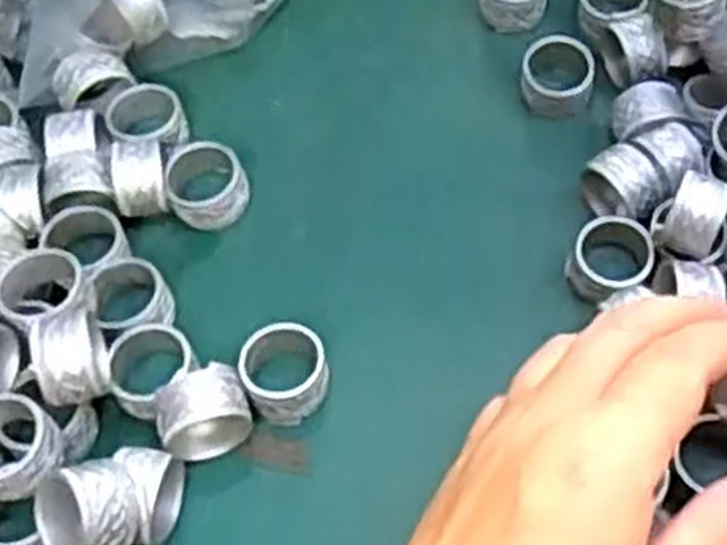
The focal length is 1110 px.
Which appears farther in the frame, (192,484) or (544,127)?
(544,127)

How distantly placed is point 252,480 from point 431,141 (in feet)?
0.466

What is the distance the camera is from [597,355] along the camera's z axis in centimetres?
29.1

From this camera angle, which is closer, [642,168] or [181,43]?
[642,168]

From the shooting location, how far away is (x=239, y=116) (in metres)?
0.433

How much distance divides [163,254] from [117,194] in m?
0.027

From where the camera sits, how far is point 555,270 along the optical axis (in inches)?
15.15

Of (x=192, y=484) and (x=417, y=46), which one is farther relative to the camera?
(x=417, y=46)

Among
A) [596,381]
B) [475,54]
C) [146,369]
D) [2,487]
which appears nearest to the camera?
[596,381]

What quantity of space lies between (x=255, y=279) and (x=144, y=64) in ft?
0.355

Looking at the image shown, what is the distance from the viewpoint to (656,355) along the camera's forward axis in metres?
0.284

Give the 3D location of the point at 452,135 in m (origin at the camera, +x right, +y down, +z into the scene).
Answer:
(0.034, -0.052, 0.420)

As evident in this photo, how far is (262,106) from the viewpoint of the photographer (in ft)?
1.423

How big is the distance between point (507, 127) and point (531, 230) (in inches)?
1.87

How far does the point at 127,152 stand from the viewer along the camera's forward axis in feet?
1.313

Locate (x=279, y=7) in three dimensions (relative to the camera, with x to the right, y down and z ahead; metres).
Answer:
(-0.033, -0.107, 0.451)

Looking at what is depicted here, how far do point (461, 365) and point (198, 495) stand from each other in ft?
0.303

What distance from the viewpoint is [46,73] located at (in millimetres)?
430

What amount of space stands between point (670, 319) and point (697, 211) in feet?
0.201

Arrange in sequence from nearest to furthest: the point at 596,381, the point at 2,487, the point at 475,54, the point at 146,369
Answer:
the point at 596,381 → the point at 2,487 → the point at 146,369 → the point at 475,54

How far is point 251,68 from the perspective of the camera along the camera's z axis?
444 millimetres

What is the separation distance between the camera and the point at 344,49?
444 mm

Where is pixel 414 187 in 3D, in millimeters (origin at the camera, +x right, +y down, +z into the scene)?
(19, -31, 411)
